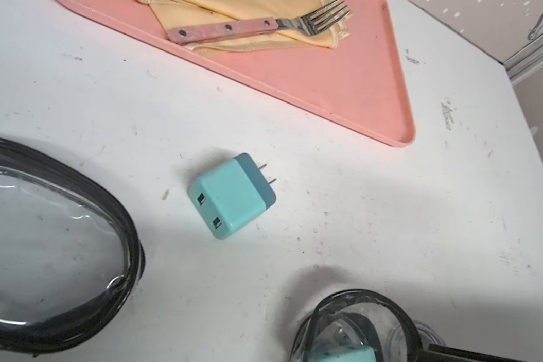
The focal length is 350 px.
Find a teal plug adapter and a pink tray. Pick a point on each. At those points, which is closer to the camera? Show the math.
Teal plug adapter: at (231, 193), depth ≈ 22.7 cm
Pink tray: at (345, 82), depth ≈ 38.7 cm
Depths: 22.7 < 38.7
Answer: teal plug adapter
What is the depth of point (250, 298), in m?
0.24
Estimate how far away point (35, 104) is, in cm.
20.8
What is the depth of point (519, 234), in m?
0.49
